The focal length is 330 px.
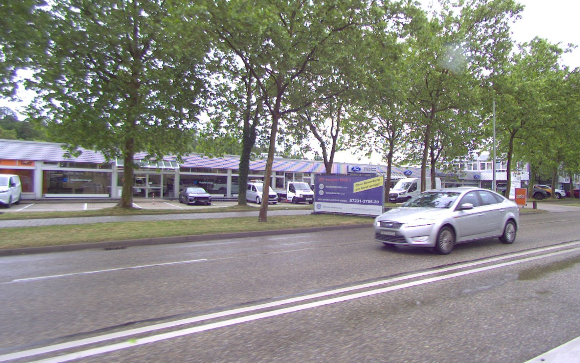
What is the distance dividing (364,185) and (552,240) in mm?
7596

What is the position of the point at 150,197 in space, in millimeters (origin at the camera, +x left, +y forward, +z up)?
(12087, 29663, -1328)

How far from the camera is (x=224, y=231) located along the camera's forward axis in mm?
10760

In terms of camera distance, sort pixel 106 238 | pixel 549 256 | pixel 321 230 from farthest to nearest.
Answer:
pixel 321 230, pixel 106 238, pixel 549 256

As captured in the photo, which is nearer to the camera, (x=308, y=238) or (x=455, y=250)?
(x=455, y=250)

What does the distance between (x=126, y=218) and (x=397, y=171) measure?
38.8 meters

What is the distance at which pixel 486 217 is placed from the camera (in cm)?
825

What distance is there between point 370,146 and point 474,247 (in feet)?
70.7

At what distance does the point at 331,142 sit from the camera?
2228cm

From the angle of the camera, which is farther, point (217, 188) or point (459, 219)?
point (217, 188)

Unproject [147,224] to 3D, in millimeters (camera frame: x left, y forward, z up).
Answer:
(4834, 11613, -1392)

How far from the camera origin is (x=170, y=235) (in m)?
9.97

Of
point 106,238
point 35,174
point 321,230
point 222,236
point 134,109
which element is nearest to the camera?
point 106,238

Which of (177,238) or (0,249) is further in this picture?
(177,238)

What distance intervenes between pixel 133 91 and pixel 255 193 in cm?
1655

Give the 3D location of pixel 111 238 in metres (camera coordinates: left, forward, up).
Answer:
(4.85, 9.35, -1.49)

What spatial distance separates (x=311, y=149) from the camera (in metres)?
18.5

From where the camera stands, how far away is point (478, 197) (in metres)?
8.99

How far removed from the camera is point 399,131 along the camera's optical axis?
3063cm

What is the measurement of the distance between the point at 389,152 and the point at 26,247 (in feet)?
72.8

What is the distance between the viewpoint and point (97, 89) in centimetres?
1363

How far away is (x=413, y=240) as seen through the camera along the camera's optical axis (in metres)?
8.88

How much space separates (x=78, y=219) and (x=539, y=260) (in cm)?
1408
